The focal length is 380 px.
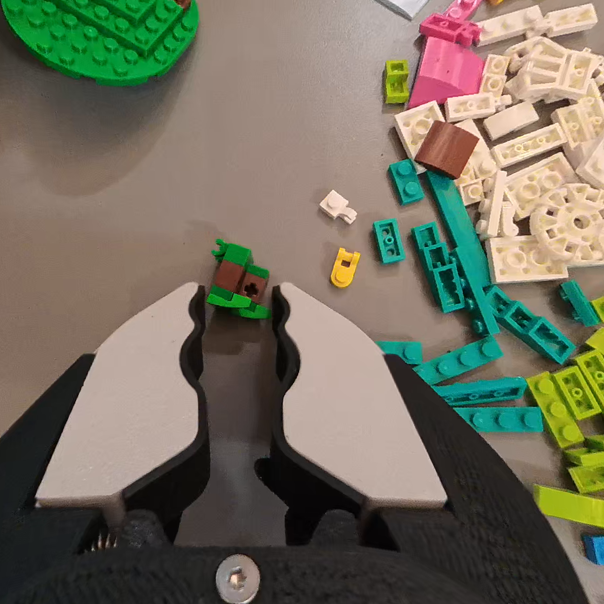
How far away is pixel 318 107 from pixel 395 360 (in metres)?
0.114

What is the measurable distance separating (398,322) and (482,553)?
9.4 cm

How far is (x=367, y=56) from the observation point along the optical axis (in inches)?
6.52

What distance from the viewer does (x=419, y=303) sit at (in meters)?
0.151

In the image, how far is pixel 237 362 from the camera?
0.472 ft

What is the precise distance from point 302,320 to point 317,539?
59 millimetres

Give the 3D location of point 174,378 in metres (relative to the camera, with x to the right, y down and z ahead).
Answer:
(-0.029, 0.017, 0.082)

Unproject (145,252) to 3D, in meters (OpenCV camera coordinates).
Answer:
(-0.064, -0.020, 0.149)

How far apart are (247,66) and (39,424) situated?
0.158m

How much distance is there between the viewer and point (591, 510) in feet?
0.441

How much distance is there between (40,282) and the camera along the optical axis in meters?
0.144

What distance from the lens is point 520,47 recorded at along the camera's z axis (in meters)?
0.162

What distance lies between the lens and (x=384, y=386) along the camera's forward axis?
3.46 inches

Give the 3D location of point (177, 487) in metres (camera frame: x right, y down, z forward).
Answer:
(-0.023, 0.034, 0.067)

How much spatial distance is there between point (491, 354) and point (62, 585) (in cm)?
13.8

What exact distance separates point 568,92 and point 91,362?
18.0 cm

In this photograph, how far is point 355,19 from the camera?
168 mm

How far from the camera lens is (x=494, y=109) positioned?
0.158 m
